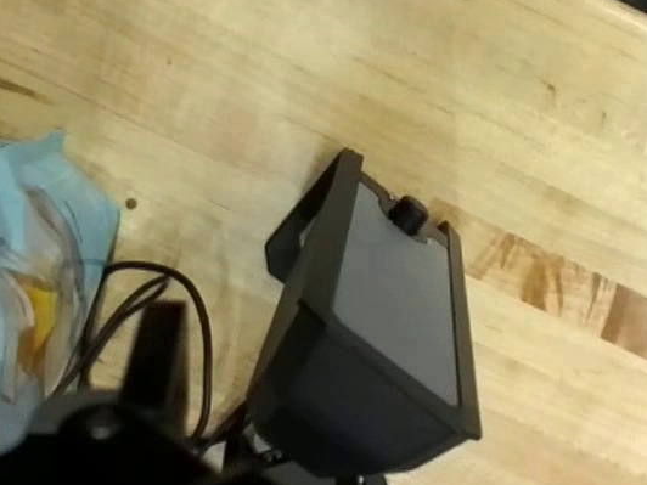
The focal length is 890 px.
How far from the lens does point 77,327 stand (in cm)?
38.2

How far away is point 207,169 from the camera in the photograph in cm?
40.2

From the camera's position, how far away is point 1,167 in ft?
1.07

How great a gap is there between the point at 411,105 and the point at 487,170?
44mm

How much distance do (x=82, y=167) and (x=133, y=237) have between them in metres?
0.04

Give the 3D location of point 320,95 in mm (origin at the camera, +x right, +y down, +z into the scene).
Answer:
(-2, -65, 391)

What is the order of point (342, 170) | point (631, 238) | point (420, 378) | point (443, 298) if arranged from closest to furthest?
1. point (420, 378)
2. point (443, 298)
3. point (342, 170)
4. point (631, 238)

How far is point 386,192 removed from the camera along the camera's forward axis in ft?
1.25

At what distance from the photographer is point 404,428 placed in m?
0.25

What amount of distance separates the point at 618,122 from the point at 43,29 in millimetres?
253

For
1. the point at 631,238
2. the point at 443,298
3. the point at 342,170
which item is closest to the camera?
the point at 443,298

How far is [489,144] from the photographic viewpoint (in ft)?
1.29

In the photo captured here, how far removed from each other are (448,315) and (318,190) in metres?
0.11

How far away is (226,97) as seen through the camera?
1.288ft

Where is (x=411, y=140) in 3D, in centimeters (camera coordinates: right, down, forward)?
(3.8, -4.5, 39.6)

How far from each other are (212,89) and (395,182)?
0.09 m

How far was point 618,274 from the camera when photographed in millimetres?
408

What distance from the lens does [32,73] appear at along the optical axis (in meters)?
0.39

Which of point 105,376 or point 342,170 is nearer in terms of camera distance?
point 342,170

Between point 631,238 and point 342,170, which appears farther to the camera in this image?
point 631,238

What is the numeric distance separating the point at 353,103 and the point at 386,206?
0.187ft

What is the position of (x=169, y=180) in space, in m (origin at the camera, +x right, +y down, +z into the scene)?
(-0.070, -0.028, 0.404)

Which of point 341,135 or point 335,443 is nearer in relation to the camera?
point 335,443
